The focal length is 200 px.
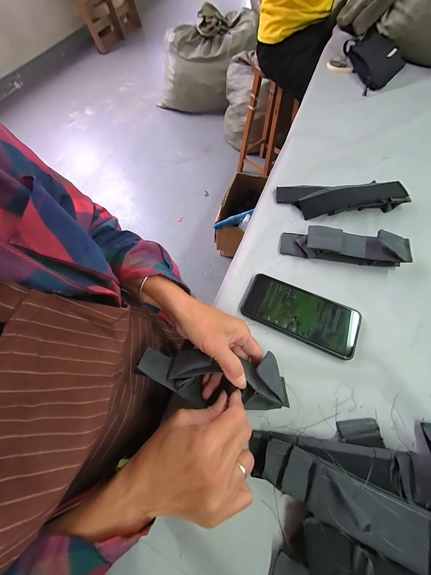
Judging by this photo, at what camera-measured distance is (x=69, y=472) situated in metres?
0.157

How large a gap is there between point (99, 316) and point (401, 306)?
15.43 inches

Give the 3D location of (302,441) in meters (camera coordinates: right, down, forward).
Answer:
(0.102, 0.181, 0.233)

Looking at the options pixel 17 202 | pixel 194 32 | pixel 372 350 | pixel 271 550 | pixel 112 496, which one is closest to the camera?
pixel 17 202

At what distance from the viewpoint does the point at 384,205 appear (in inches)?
14.69

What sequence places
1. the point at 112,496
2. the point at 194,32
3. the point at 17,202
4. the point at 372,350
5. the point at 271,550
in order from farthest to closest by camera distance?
the point at 194,32 > the point at 372,350 > the point at 271,550 > the point at 112,496 > the point at 17,202

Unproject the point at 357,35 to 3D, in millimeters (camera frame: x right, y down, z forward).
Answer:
(479, -852, 671)

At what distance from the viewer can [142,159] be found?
1.673m

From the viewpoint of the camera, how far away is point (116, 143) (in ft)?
5.804

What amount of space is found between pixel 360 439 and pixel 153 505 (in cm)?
22.8

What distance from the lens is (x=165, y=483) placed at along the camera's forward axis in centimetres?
16.6

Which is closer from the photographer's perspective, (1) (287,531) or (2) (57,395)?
(2) (57,395)

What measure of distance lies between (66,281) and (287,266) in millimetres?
302

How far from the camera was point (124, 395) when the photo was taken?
0.834 feet

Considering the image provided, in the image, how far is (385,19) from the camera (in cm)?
57.6

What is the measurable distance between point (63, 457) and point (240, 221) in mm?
951

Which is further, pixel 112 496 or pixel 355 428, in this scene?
pixel 355 428

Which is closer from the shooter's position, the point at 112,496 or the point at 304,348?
the point at 112,496

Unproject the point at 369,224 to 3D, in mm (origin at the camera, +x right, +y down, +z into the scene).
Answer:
(295, -121, 380)

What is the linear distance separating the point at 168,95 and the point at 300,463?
8.562 ft

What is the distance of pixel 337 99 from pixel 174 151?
144.2 cm

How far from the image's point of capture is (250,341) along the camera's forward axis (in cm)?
24.4

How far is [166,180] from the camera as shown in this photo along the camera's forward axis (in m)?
1.551
